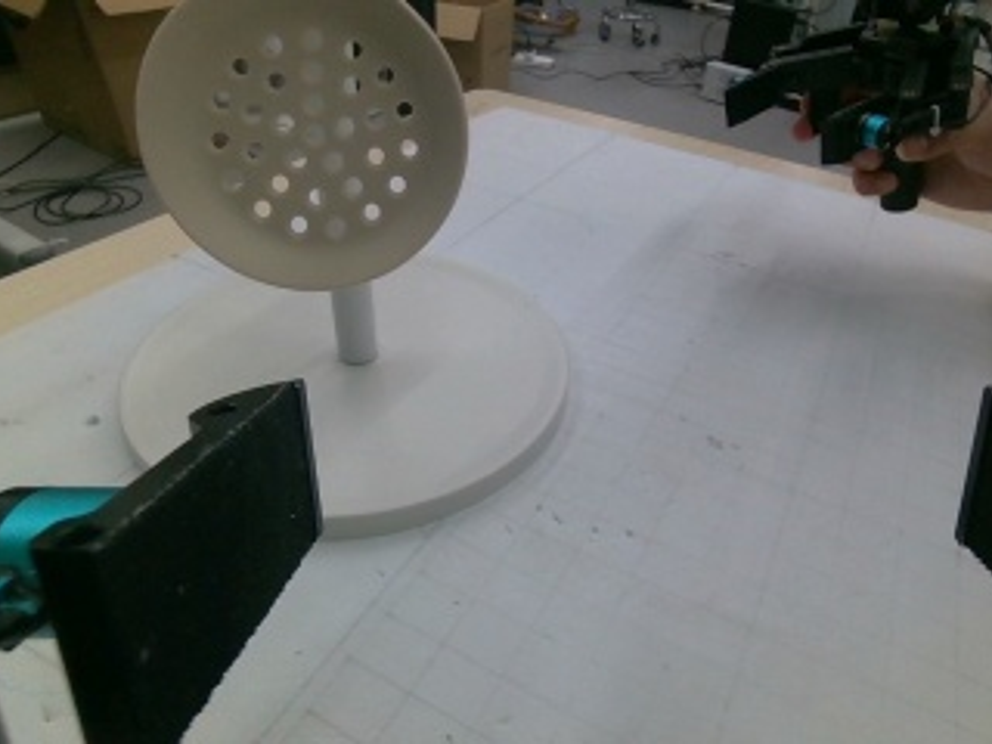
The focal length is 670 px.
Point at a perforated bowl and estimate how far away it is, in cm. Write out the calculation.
Location: (302, 103)
Edges: (141, 144), (466, 144)
Size in pixels = 466 - 141 = 325 px
Actual size: about 11.2 cm
Depth = focal length * actual size / size in pixels = 670 * 11.2 / 325 = 23.1 cm
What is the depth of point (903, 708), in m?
0.224
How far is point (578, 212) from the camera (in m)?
0.519
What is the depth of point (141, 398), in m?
0.290
